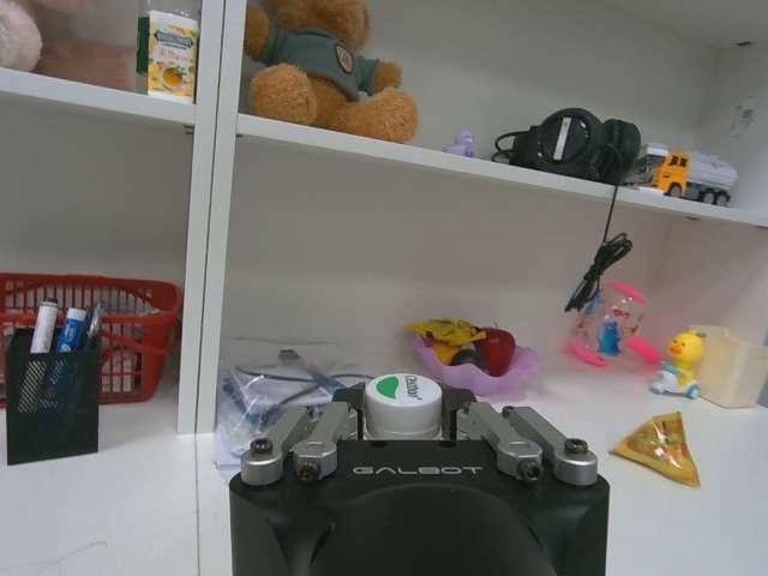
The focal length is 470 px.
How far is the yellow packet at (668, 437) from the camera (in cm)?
59.3
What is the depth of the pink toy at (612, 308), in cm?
98.5
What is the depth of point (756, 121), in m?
0.892
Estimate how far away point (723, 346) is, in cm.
83.7
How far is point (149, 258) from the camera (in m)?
0.676
